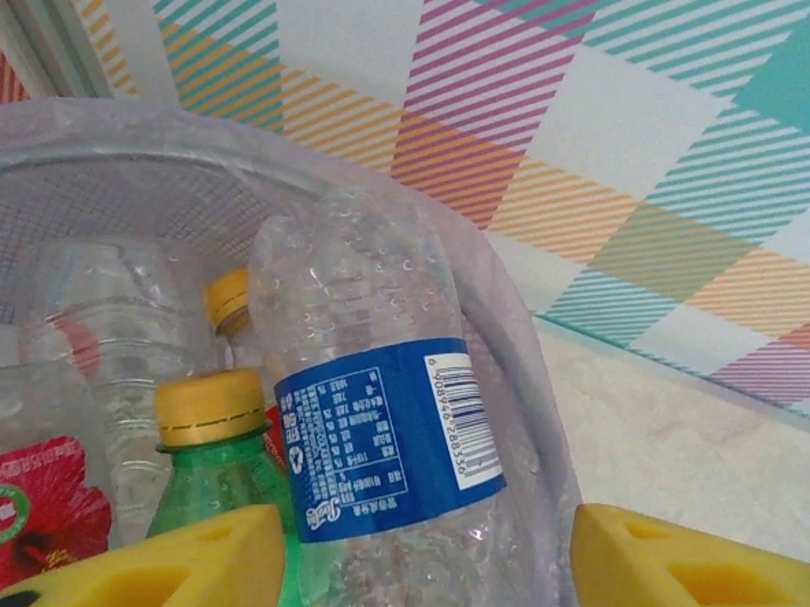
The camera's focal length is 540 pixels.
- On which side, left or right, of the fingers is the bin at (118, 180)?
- Left
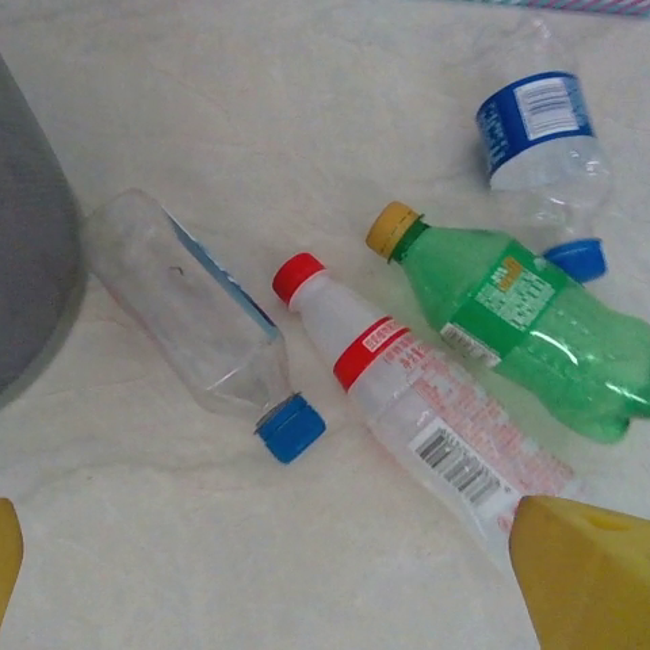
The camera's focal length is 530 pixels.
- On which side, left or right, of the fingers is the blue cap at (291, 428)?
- Right
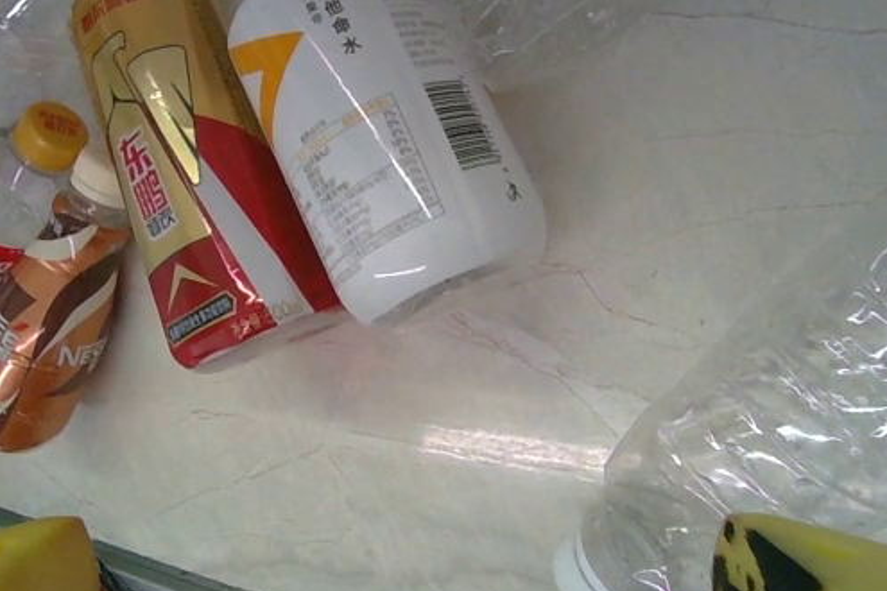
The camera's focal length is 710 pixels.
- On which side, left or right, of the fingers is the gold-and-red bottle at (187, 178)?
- Left
